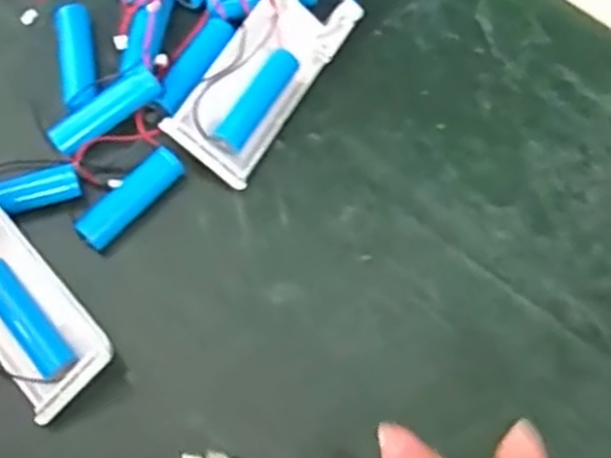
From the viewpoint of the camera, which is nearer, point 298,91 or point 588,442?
point 588,442

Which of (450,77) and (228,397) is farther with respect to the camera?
(450,77)

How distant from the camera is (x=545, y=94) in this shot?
362 millimetres

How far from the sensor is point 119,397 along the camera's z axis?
30.6 centimetres

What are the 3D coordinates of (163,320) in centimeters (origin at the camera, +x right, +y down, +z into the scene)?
(-5.8, 3.7, 31.6)

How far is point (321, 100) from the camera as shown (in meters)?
0.351

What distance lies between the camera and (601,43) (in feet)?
1.223

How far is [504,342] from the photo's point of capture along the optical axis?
0.322 meters

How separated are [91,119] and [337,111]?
0.108 metres

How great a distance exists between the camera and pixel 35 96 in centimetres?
33.7

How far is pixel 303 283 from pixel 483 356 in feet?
0.258

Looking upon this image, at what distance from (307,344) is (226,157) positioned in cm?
8.5

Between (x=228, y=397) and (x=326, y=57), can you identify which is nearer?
(x=228, y=397)

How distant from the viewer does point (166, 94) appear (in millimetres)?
331

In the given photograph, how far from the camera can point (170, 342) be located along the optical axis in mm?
313

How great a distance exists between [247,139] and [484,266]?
0.374ft

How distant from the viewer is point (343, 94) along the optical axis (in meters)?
0.354

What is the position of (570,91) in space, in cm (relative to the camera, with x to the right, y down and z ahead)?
(12.2, -6.3, 36.3)

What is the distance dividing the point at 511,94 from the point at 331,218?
0.342 ft

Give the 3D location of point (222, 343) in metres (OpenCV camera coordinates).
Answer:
(-0.034, 0.047, 0.315)

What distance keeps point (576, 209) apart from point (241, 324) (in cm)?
15.5
